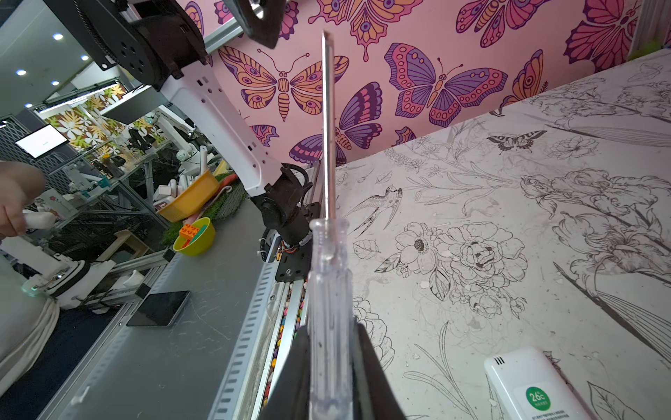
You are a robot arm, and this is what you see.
The spot at (534,192) and the spot at (160,253) differ in depth, and the closer of them is the spot at (534,192).
Comparing the spot at (486,60) and the spot at (209,361), the smaller distance from the camera belongs to the spot at (209,361).
Measured from the camera, the closer of the spot at (377,373) and the spot at (103,394) is the spot at (377,373).
From the look of it, the spot at (417,306) is 31 centimetres from the camera.
